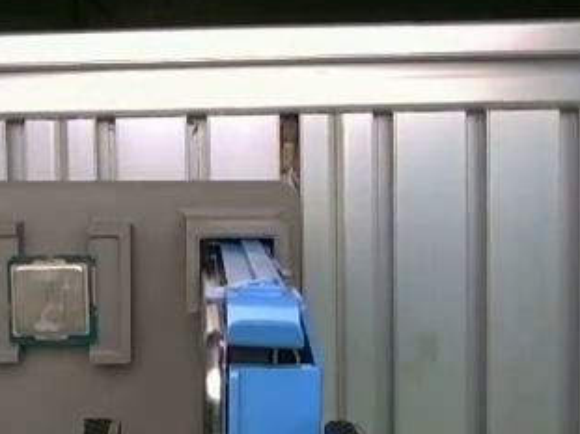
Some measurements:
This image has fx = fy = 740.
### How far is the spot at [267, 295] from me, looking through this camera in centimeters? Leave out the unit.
17.4

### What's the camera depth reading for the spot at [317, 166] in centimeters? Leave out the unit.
32.6

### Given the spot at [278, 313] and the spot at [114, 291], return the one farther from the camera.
spot at [114, 291]

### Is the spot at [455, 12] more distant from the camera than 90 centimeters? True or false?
True.

